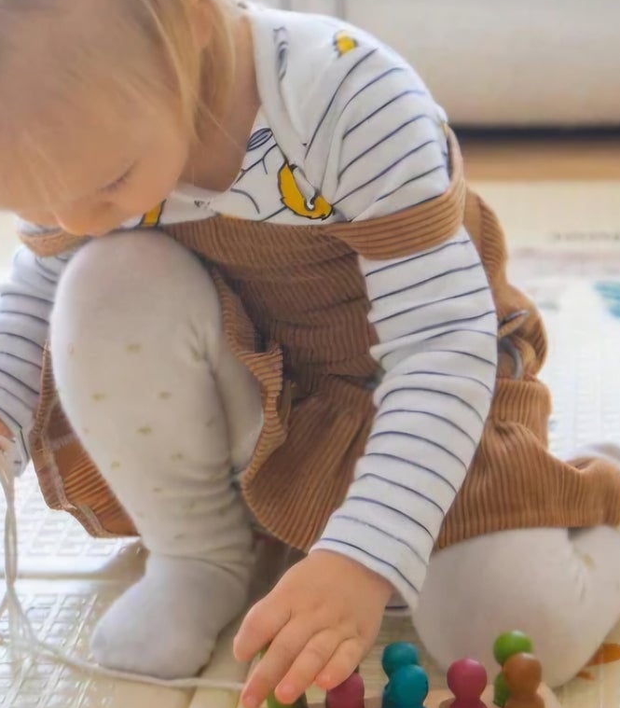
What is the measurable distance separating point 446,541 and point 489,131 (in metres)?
0.93

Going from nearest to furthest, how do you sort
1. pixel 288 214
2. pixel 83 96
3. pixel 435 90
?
1. pixel 83 96
2. pixel 288 214
3. pixel 435 90

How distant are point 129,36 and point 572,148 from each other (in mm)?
991

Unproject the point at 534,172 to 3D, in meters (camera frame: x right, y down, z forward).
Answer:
(0.21, -0.17, 1.55)

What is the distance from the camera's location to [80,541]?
3.12 feet

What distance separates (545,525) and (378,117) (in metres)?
0.21

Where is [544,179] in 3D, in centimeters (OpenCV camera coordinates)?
(22, -16, 152)

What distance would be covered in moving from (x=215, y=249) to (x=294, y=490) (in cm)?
13

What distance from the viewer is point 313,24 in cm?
81

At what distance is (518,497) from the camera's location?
31.7 inches

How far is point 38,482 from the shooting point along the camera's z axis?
0.93m

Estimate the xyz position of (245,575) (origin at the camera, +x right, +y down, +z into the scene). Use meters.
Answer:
(-0.03, 0.12, 0.87)

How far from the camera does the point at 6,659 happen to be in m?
0.84

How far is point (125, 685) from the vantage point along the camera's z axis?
810 mm

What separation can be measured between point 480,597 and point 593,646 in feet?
0.20

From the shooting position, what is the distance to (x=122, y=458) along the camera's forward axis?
0.83 meters

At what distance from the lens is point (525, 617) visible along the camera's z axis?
0.77 metres

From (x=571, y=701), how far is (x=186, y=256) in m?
0.29

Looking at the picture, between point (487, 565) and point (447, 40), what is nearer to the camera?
point (487, 565)

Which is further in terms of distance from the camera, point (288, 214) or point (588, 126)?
point (588, 126)

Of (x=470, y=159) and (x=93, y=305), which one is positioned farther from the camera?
(x=470, y=159)

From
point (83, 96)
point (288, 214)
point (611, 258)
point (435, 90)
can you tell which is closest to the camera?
point (83, 96)

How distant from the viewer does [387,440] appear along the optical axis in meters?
0.74
